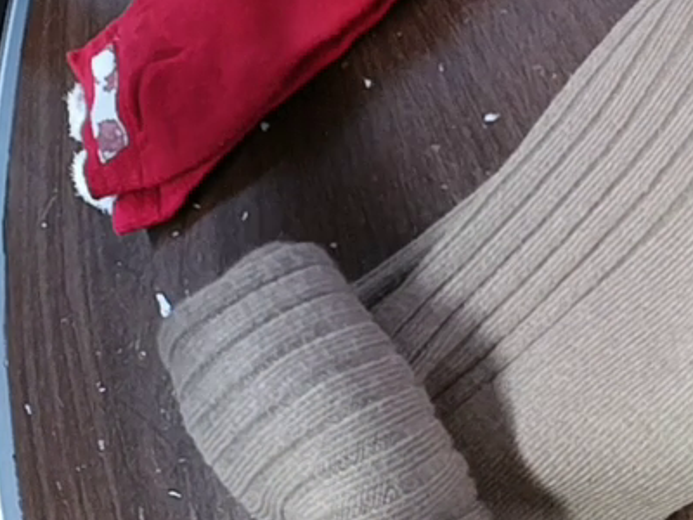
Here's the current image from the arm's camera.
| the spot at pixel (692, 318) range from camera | 8 cm |
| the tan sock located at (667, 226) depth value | 9 cm |
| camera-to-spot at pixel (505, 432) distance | 9 cm |
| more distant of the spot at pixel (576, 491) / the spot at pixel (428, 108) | the spot at pixel (428, 108) |
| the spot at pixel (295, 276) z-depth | 10 cm |
